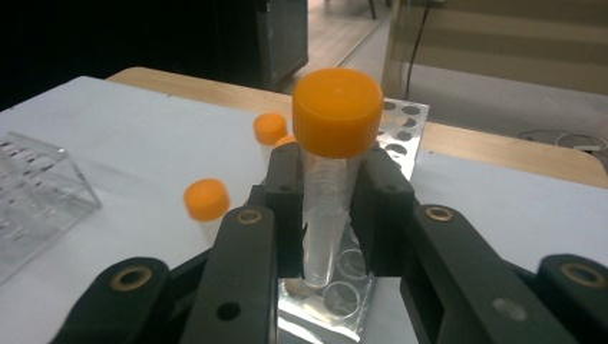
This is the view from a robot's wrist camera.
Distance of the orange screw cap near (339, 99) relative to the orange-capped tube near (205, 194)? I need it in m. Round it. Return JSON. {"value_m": 0.11}
